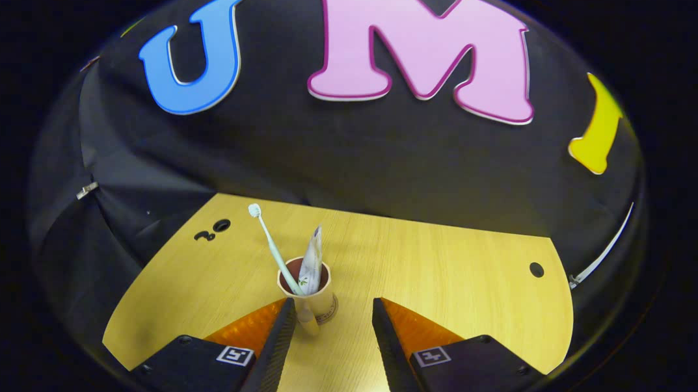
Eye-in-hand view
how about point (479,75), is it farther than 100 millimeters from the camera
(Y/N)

Y.

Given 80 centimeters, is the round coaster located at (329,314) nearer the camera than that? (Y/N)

Y.

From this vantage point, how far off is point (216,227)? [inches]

About 20 inches from the camera.

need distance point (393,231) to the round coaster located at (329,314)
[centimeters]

Around 28 centimeters.

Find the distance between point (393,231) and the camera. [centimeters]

Roughly 52 centimeters from the viewpoint.

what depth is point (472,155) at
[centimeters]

Roughly 34 centimeters.

